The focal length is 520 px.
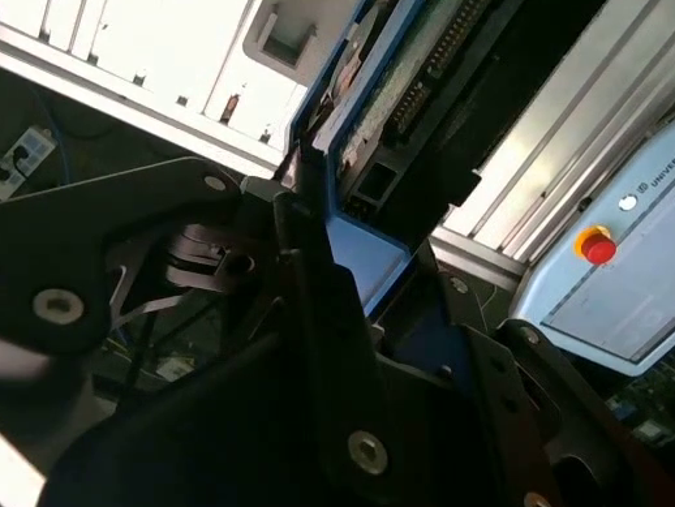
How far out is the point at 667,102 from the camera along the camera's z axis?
1.595ft

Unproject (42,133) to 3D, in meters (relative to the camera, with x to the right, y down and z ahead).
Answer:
(-0.748, -0.304, 1.261)

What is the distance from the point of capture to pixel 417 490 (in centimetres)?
7.5

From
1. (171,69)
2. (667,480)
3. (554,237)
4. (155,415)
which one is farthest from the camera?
(554,237)

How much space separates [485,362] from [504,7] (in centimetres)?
7.4

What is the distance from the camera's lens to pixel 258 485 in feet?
0.211

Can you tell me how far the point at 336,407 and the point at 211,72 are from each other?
0.418m

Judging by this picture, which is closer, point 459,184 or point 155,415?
point 155,415

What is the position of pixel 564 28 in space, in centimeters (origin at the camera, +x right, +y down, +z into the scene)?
(4.7, -4.7, 10.7)

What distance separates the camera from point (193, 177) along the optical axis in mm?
108

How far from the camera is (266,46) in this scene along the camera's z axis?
394mm

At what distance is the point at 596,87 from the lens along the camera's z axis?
0.472 meters

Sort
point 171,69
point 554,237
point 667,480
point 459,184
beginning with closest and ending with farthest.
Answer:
point 667,480, point 459,184, point 171,69, point 554,237

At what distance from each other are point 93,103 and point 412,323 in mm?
412

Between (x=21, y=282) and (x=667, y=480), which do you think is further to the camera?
(x=667, y=480)

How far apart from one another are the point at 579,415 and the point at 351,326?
0.180ft

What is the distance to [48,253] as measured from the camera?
74mm

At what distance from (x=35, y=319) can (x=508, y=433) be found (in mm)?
72

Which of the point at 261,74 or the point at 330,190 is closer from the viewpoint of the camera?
the point at 330,190

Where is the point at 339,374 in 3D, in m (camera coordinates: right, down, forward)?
(0.000, 0.018, 0.077)

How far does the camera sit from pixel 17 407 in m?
0.065

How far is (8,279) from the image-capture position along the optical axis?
0.068 m
